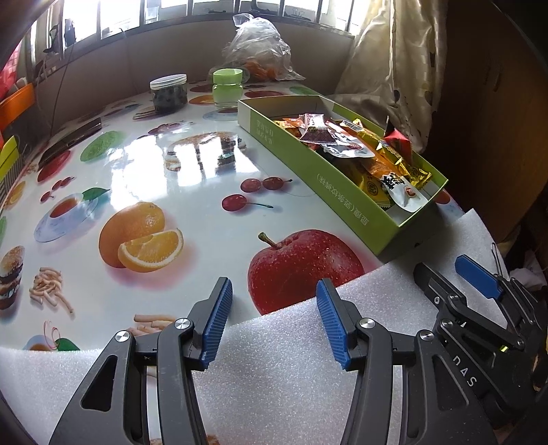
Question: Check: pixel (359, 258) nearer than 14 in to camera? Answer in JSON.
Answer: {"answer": true}

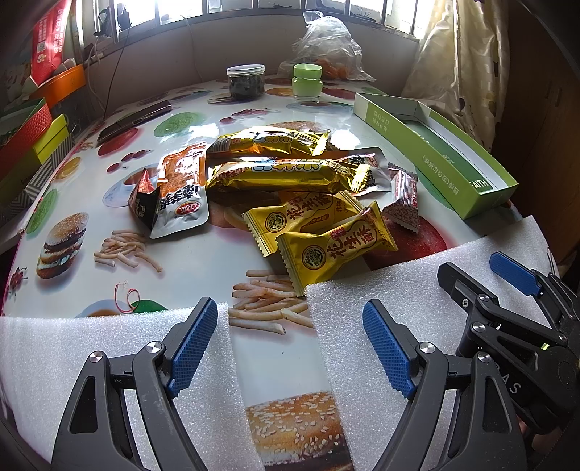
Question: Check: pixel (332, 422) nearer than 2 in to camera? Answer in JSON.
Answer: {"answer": false}

